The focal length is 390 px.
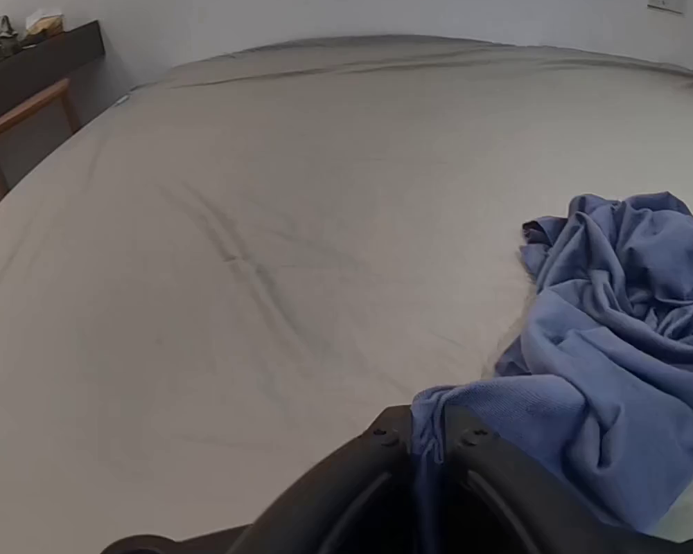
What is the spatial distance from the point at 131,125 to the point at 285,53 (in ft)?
1.689

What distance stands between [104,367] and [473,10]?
4.147 feet

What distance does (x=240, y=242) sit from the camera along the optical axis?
16.02 inches

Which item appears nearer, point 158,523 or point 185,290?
point 158,523

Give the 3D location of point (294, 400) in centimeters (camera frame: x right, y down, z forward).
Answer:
(-3.8, 8.6, 27.0)

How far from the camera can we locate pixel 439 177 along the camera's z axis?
1.500ft

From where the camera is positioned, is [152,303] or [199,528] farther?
[152,303]

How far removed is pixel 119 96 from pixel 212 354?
144.9 cm

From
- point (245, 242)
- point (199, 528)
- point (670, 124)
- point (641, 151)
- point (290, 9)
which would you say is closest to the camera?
point (199, 528)

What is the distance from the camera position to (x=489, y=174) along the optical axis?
45.2cm

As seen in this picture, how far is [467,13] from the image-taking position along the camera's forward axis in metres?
0.990

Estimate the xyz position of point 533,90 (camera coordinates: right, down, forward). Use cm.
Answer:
(37.3, -38.5, 68.1)

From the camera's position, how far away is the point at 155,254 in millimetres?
410

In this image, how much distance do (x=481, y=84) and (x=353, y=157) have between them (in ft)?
1.356

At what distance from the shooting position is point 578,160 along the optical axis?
0.463 meters

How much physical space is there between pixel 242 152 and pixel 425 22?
85.0cm

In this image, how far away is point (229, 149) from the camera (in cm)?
58.1

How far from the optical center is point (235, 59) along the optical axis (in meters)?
1.070

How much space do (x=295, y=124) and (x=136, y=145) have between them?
31.9 cm

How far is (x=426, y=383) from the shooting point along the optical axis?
0.266 m

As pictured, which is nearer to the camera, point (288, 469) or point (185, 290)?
point (288, 469)

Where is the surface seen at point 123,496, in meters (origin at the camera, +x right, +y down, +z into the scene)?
(-0.162, 0.153, 0.225)

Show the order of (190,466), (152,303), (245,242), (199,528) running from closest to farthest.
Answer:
(199,528)
(190,466)
(152,303)
(245,242)
